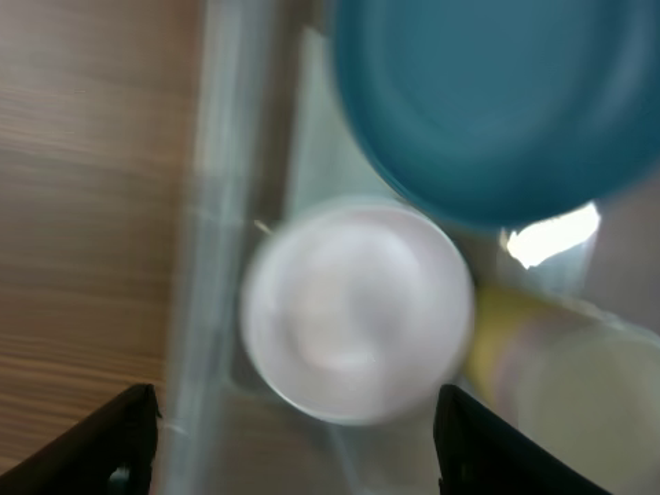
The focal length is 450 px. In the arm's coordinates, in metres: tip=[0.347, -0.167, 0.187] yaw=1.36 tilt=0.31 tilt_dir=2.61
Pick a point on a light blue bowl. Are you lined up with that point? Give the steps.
Light blue bowl: at (523, 101)
Going straight down, the gripper lands at: (271, 269)
Gap right in the image ≈ 0.149 m
Gap up in the image ≈ 0.093 m
Image right, in the arm's axes = (cos(yaw), sin(yaw)) = (cos(1.36), sin(1.36)) = (0.209, 0.978)
Image up, in the arm's axes = (-sin(yaw), cos(yaw)) = (-0.978, 0.209)
Move = gap right × image right + gap up × image up = 0.149 × (0.209, 0.978) + 0.093 × (-0.978, 0.209) = (-0.060, 0.165) m
Target = tip + move = (0.347, -0.167) + (-0.060, 0.165) = (0.287, -0.002) m
Distance to move = √((-0.060)² + 0.165²) = 0.176 m
Lined up (within 0.02 m)? 0.176 ≥ 0.02, so no
